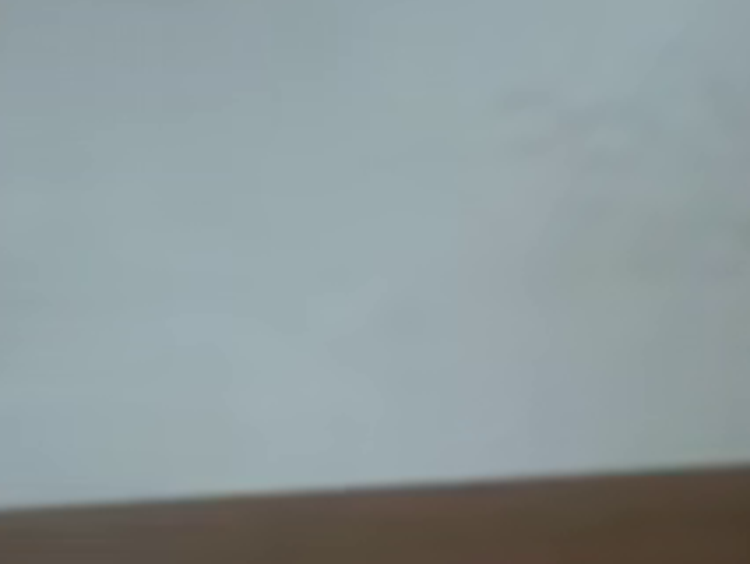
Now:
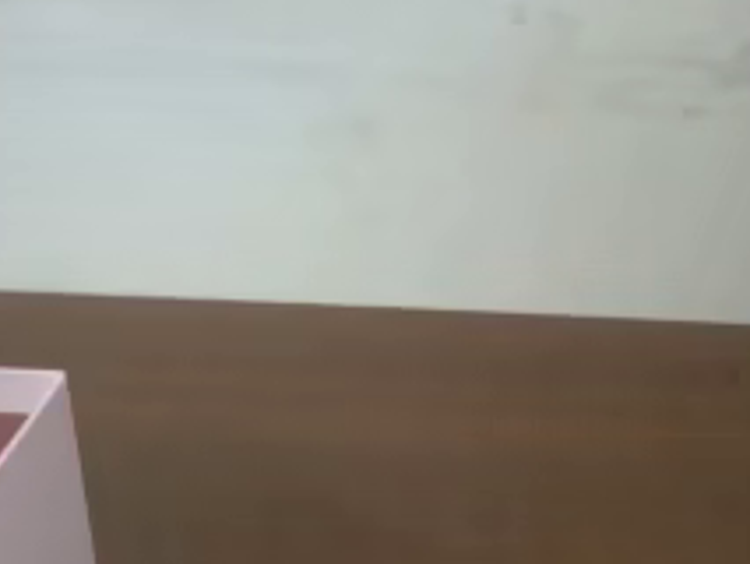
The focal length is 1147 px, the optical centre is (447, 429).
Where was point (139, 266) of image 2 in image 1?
[222, 467]
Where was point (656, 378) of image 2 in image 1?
[730, 526]
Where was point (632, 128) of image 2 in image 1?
[676, 288]
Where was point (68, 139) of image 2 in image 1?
[148, 358]
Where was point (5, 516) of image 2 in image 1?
out of view
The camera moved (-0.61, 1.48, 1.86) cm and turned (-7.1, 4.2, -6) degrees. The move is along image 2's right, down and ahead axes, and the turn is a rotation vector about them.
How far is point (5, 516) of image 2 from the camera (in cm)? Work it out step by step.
In image 1: out of view, so can't triangulate
Depth ≈ 30.3 cm
